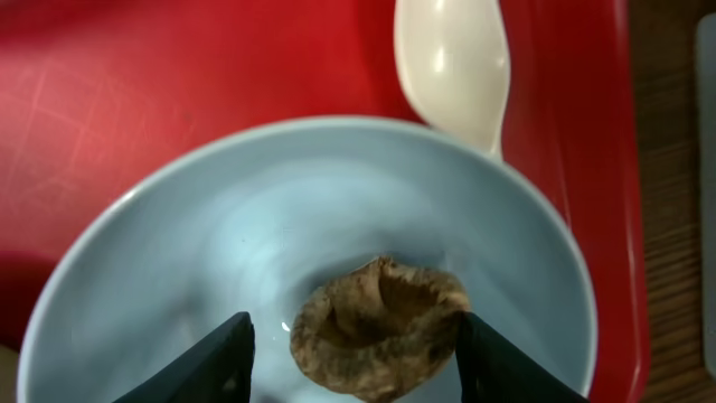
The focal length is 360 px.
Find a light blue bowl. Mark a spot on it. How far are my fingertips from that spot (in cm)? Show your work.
Where the fingertips would meet: at (354, 331), depth ≈ 9.5 cm
Light blue bowl: at (304, 196), depth ≈ 10.9 cm
Forward = object depth − fingertip depth = 10.9 − 9.5 = 1.4 cm
Right of the fingertips ≈ -1.5 cm
Down from the fingertips ≈ -3.6 cm
Total distance = √(forward² + right² + down²) = √(1.4² + (-1.5)² + (-3.6)²) = 4.1 cm
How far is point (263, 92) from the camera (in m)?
0.102
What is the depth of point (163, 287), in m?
0.096
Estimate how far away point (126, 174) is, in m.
0.101
